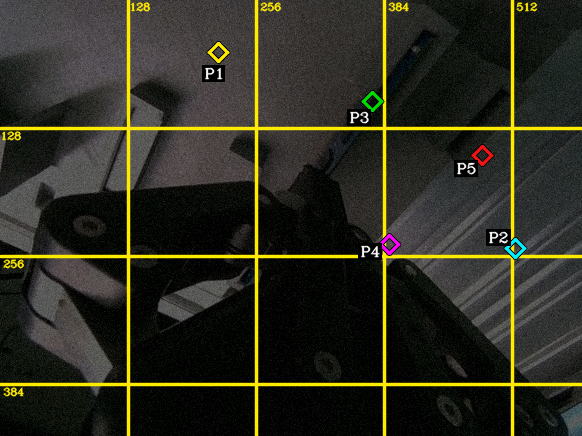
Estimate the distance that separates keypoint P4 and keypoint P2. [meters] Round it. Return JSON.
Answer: {"result_m": 0.07}
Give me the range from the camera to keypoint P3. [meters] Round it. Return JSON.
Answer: {"result_m": 0.13}
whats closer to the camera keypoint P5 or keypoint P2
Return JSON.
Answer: {"result": "keypoint P5"}
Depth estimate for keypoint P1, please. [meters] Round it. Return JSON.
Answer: {"result_m": 0.15}
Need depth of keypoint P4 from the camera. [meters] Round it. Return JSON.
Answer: {"result_m": 0.20}
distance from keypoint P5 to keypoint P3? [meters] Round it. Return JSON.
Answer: {"result_m": 0.07}
